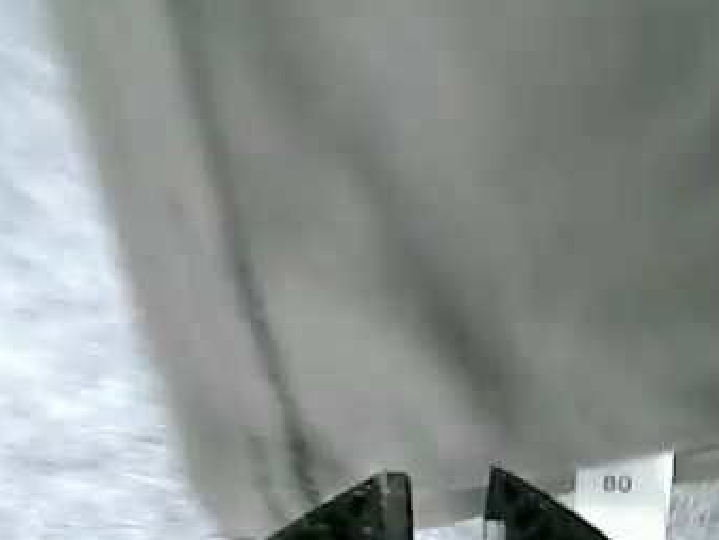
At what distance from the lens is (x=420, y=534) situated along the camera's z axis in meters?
0.179

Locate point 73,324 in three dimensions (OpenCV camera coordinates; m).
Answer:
(-0.048, 0.009, 0.168)

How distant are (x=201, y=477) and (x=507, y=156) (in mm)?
81

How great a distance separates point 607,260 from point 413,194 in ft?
0.111

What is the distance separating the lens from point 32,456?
179 mm

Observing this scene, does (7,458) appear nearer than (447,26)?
No

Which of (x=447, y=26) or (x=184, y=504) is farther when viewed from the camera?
(x=184, y=504)

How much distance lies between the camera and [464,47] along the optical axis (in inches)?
5.73

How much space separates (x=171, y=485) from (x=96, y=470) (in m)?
0.013

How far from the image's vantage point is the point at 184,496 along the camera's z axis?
0.593 feet

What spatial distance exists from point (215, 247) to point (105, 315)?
2.3 cm

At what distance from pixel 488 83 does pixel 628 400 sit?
6.2 cm

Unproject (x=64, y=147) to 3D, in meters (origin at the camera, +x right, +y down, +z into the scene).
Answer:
(-0.045, -0.019, 0.156)

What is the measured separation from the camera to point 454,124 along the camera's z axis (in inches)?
5.91

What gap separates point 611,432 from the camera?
0.170m

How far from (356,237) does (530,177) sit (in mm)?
30

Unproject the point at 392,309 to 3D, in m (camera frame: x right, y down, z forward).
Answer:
(0.006, 0.007, 0.163)

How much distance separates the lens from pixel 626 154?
0.492ft

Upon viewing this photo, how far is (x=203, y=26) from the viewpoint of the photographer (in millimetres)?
147

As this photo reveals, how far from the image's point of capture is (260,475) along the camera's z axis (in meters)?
0.178
